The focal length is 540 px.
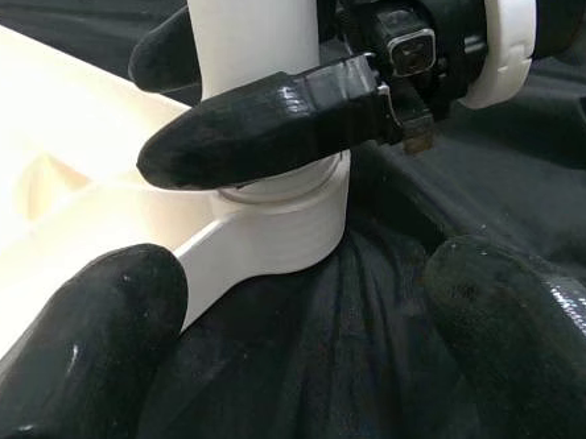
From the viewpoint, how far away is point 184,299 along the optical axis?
3.93 inches

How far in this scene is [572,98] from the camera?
0.260 meters

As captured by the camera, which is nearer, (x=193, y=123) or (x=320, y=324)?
(x=193, y=123)

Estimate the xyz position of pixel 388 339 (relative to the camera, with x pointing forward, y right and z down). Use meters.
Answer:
(0.183, 0.032, 0.041)

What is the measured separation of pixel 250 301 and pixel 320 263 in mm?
31

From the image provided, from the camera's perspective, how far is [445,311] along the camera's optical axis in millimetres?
93

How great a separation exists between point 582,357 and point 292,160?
88mm

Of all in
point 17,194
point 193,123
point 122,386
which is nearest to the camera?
point 122,386

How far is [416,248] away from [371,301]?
0.032 meters

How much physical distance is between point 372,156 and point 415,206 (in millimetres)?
33

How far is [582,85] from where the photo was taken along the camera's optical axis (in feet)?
0.912

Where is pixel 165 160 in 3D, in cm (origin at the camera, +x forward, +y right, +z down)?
(14.8, -3.6, -1.6)

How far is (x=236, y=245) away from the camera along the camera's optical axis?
184mm

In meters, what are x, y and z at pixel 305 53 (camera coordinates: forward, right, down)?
(0.149, 0.003, -0.046)

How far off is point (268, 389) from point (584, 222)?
0.474 feet

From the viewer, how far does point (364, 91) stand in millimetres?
133

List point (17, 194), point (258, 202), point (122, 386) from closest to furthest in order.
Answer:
point (122, 386) < point (258, 202) < point (17, 194)

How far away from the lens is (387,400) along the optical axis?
16.8 cm

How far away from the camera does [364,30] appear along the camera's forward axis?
14.1cm

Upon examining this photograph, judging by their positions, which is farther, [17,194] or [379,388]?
[17,194]

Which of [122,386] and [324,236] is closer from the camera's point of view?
[122,386]

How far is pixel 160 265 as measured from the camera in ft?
0.298

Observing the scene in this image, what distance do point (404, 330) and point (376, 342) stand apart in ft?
0.036
